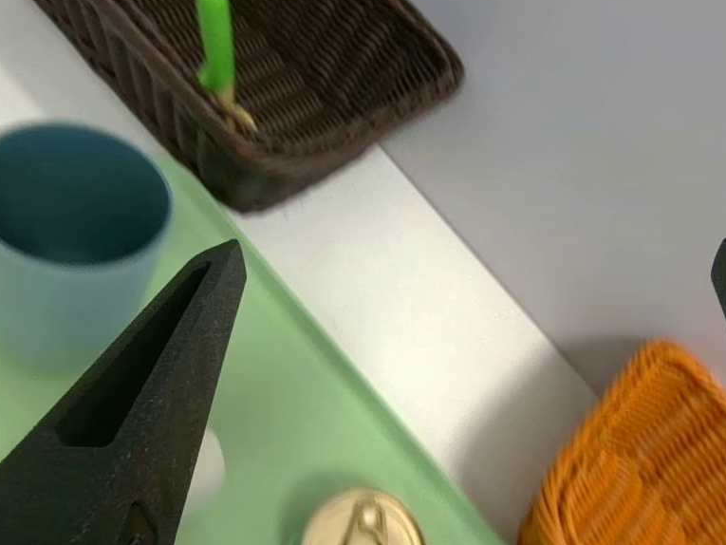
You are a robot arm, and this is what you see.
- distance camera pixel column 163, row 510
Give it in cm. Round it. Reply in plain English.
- The camera sees pixel column 163, row 510 at a depth of 8 cm.
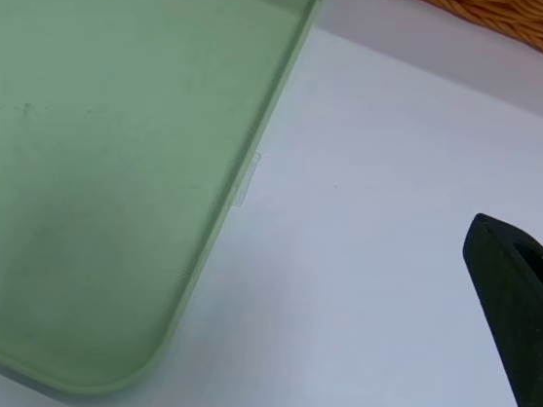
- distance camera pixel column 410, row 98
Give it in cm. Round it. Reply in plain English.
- The camera sees pixel column 410, row 98 at a depth of 34 cm.
